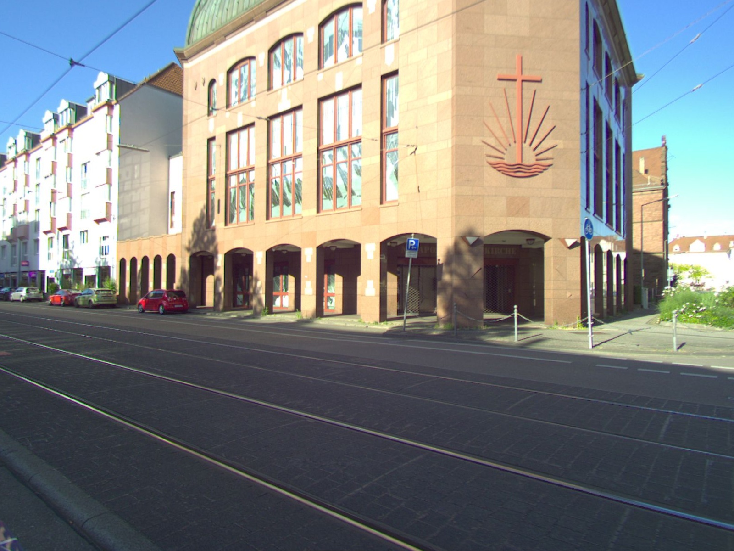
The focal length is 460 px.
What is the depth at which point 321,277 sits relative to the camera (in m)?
21.9

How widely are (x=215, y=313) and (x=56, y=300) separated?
2605 cm

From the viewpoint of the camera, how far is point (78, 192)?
130 feet

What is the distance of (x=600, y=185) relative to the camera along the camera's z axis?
79.4ft

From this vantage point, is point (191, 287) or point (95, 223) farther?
point (95, 223)

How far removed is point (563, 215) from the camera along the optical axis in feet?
58.8

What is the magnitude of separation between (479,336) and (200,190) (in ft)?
63.2

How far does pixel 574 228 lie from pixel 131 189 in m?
32.8

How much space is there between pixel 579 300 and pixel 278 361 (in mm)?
11856

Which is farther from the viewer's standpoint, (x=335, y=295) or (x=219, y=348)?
(x=335, y=295)

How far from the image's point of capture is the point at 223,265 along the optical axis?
26087 mm

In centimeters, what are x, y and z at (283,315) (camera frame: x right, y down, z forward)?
(-513, 240, 2773)

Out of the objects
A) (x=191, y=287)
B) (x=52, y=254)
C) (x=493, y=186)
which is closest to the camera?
(x=493, y=186)

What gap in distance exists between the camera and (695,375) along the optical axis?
413 inches

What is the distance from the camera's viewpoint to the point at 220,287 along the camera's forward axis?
26286 millimetres

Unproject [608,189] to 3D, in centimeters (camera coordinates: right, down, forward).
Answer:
(1377, -476, 2737)

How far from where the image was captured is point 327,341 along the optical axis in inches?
719

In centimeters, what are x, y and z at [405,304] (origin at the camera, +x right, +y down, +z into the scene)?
(208, 153, 2536)

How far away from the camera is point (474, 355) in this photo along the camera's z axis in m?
14.2

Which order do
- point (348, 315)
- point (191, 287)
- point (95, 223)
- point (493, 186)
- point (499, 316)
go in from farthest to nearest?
point (95, 223), point (191, 287), point (499, 316), point (348, 315), point (493, 186)

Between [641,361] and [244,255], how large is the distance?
18954mm

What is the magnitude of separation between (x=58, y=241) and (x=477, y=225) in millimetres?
40933
